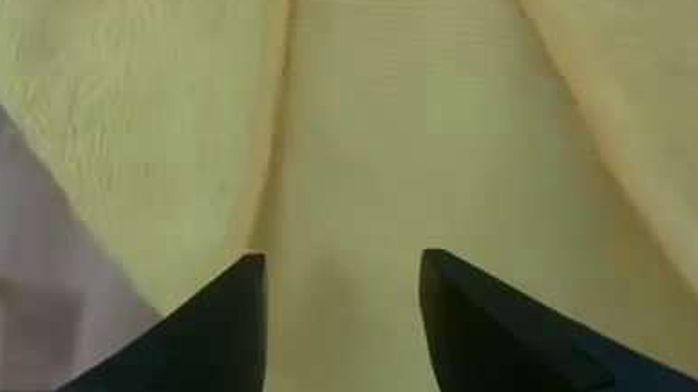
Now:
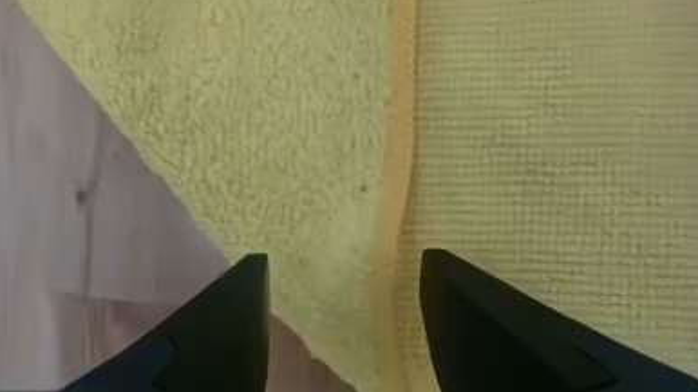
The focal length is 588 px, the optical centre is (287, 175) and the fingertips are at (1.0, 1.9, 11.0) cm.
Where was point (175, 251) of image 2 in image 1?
[54, 234]
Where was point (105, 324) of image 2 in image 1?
out of view
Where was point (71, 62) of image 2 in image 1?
out of view
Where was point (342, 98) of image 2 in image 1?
[214, 112]
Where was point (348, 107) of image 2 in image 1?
[218, 120]
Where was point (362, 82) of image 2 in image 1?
[233, 101]
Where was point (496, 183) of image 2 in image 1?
[341, 192]
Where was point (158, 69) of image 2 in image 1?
[52, 71]
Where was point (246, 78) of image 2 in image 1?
[131, 87]
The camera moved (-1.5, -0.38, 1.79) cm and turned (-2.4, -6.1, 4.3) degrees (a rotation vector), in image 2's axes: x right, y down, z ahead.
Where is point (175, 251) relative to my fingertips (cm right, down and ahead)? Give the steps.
Match in image 1: (54, 234)
Lens distortion: small
Without the rotation = (54, 234) rotated by (2.4, 6.1, -4.3) degrees = (128, 222)
Shift in x = 128 - 175 = -47 px
Pixels from centre = 128 - 287 = -159 px
Depth = (focal length * move right - pixels from centre * move ahead) / shift = (588 * (-1.5) - (-159) * 1.79) / (-47) = (-882 - (-284.61)) / (-47) = -597.39 / (-47) = 12.7 cm
Right of the camera = (x - centre x) * depth / focal length = (175 - 287) * 12.7 / 588 = -2.4 cm
Down from the camera = (y - centre y) * depth / focal length = (251 - 175) * 12.7 / 588 = 1.6 cm
From the fingertips = (right, down, depth) - fingertips = (-2.4, 1.6, 12.7) - (1.0, 1.9, 11.0) = (-3.4, -0.3, 1.7) cm
Between the fingers? no
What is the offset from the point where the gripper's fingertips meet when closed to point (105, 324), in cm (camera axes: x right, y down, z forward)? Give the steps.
Match in image 1: out of view, so can't triangulate
Depth ~ 13.6 cm
Right of the camera = (x - centre x) * depth / focal length = (105 - 287) * 13.6 / 588 = -4.2 cm
Down from the camera = (y - centre y) * depth / focal length = (324 - 175) * 13.6 / 588 = 3.4 cm
From the fingertips = (right, down, depth) - fingertips = (-4.2, 3.4, 13.6) - (1.0, 1.9, 11.0) = (-5.2, 1.5, 2.6) cm
Between the fingers? no
